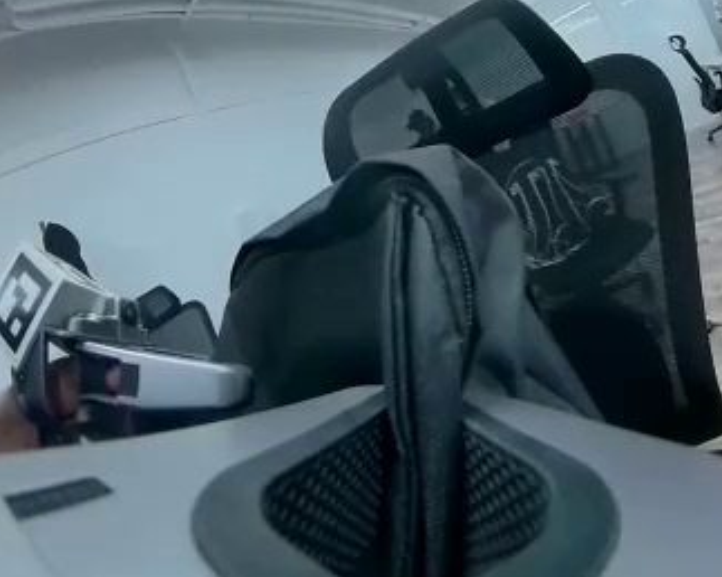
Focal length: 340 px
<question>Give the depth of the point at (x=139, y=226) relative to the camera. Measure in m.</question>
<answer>about 2.001 m</answer>
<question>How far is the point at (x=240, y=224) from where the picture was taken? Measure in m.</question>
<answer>about 2.408 m</answer>
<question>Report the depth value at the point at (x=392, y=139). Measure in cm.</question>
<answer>about 44.3 cm</answer>
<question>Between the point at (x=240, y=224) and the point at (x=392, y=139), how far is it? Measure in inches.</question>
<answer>about 85.9 in</answer>
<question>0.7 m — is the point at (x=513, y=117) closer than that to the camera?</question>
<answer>yes</answer>
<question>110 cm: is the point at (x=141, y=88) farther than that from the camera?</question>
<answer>yes</answer>
